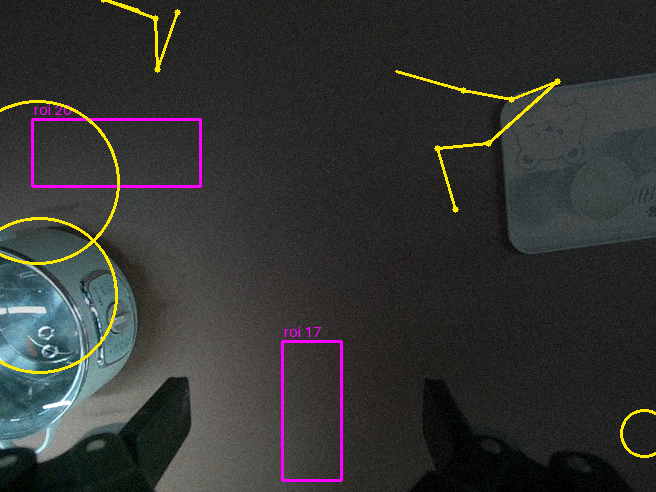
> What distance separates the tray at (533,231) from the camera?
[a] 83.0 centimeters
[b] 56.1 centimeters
[b]
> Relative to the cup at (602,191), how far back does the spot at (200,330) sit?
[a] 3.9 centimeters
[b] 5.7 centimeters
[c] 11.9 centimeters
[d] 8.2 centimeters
[c]
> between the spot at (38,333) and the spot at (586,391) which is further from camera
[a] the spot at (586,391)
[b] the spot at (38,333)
[a]
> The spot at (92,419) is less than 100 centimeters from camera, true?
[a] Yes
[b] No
[a]
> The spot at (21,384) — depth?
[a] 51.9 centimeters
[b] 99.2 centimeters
[a]
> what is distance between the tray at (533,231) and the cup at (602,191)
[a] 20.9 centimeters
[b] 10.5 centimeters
[b]
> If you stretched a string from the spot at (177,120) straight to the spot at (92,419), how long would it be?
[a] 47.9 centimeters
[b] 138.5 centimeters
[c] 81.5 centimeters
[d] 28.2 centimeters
[a]
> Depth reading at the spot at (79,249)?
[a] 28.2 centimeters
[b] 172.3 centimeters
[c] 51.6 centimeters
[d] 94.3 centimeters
[c]
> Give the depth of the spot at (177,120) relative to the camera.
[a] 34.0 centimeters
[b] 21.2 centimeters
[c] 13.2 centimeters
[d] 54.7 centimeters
[d]
